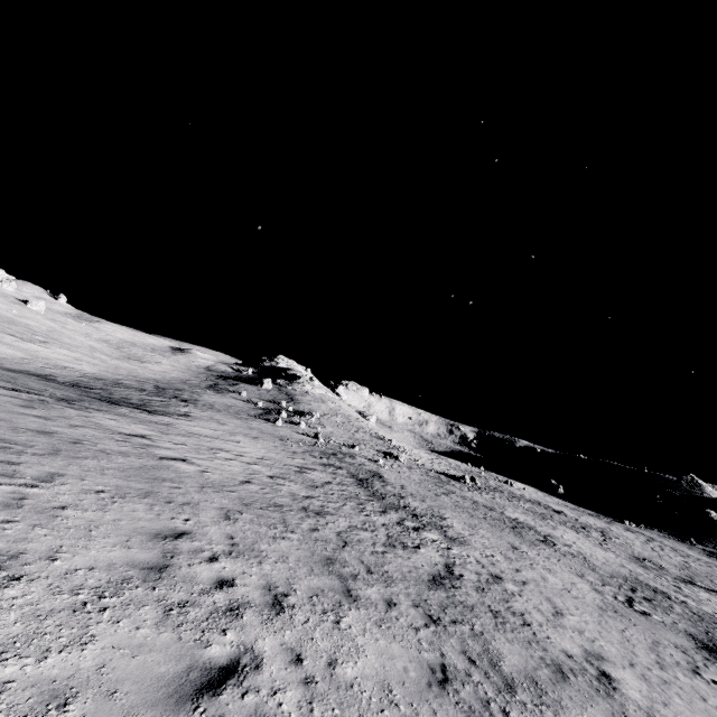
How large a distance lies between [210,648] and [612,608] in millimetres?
18461

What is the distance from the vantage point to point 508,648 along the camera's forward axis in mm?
8461

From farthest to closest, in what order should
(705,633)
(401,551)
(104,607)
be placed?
(705,633) → (401,551) → (104,607)

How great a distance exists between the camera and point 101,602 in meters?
4.79

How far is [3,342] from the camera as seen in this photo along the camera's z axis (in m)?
40.7

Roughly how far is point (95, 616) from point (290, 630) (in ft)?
9.31

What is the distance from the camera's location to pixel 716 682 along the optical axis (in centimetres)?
1122

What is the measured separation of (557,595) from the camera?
14930mm

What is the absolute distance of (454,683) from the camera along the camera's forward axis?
617 centimetres

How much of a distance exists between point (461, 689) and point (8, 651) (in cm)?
639

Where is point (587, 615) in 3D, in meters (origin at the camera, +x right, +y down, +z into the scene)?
(8.70, 9.76, 13.61)

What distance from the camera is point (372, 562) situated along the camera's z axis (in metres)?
10.9

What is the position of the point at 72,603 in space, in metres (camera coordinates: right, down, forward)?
(-3.63, 3.10, 4.55)

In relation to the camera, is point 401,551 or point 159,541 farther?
point 401,551

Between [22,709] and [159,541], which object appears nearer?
[22,709]

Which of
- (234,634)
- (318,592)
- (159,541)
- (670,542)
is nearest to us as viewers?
(234,634)

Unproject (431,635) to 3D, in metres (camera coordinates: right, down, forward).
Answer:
(1.57, 5.94, 7.68)

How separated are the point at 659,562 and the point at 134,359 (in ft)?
311

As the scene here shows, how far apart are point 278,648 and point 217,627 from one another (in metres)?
0.93

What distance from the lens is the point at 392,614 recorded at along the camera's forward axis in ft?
26.1

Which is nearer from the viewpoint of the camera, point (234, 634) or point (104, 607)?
point (104, 607)

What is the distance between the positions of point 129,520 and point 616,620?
18.0m

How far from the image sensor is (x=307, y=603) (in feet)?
22.8
